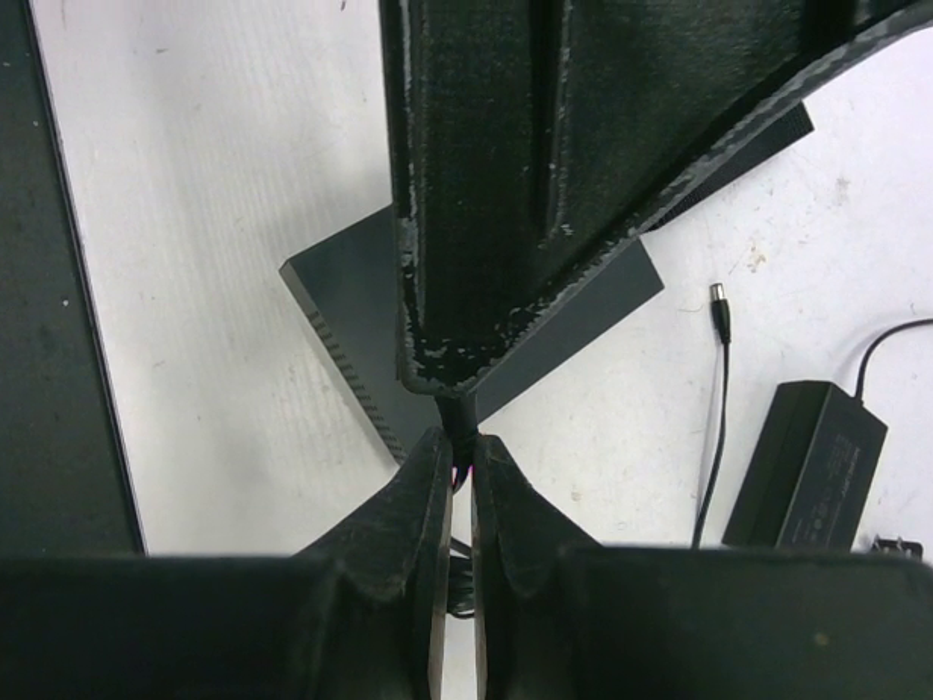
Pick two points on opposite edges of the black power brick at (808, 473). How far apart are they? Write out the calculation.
Real size ~ 6.5 cm
Edges: (753, 455), (867, 493)
Size in the image = sqrt((867 - 753)**2 + (493 - 455)**2) = 120 px
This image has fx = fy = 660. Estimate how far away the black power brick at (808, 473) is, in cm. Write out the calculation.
Distance = focal length * real size / size in the image = 660 * 6.5 / 120 = 35.8 cm
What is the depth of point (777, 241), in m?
0.403
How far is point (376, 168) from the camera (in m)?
0.298
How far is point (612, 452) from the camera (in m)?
0.344
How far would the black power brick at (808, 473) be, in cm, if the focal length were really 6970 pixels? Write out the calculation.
Distance = focal length * real size / size in the image = 6970 * 6.5 / 120 = 377.5 cm
